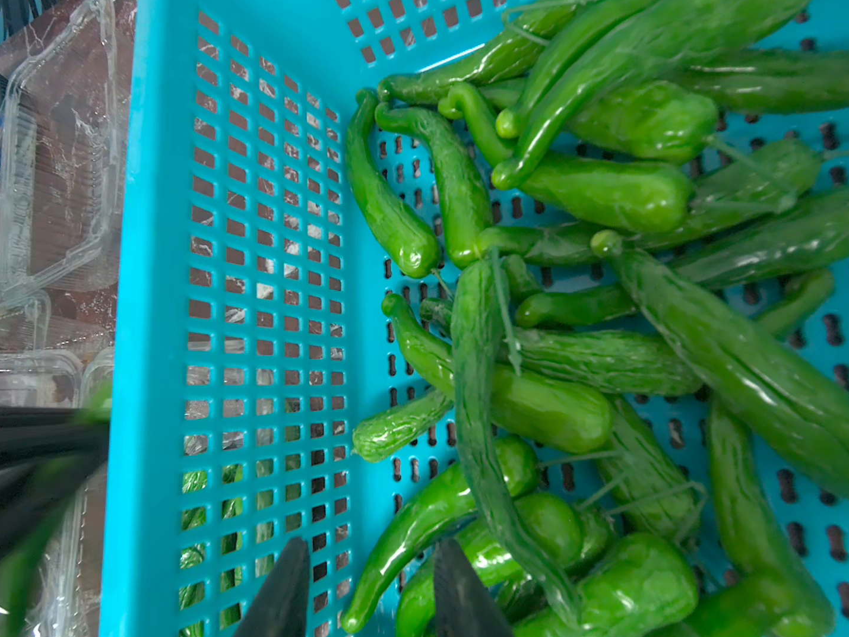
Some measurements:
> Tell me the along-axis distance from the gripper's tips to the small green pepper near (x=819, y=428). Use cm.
2.3 cm.
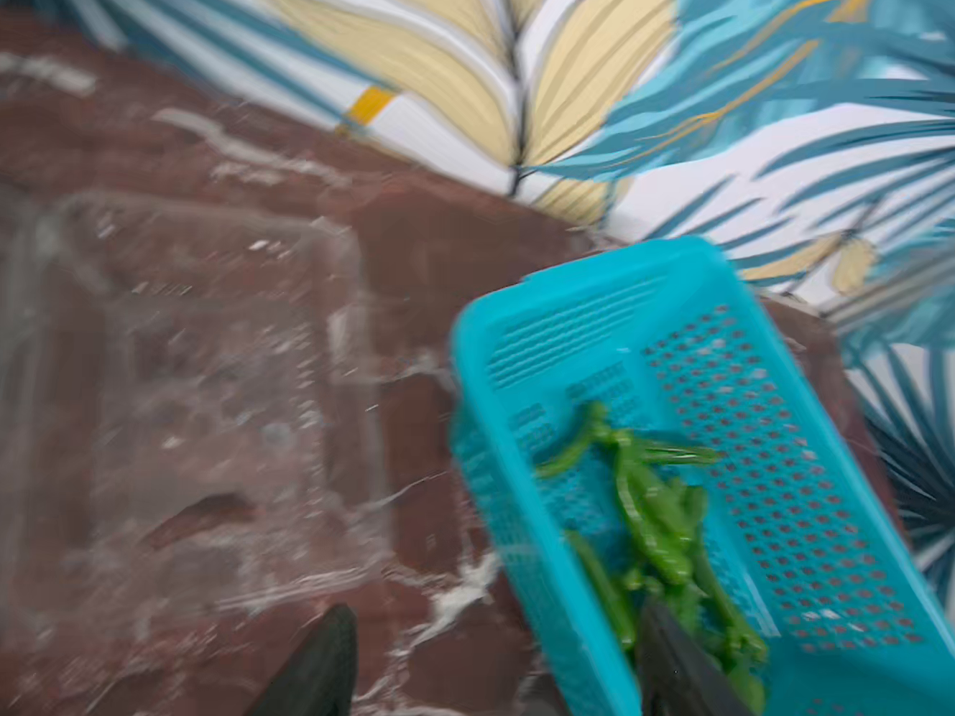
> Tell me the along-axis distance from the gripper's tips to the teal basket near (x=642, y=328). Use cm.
31.6 cm.
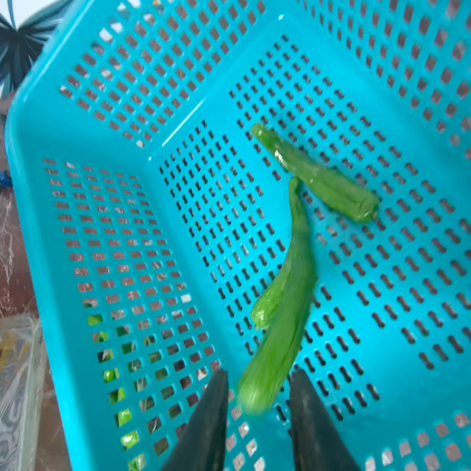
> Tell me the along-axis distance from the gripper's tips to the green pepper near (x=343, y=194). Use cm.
10.5 cm.
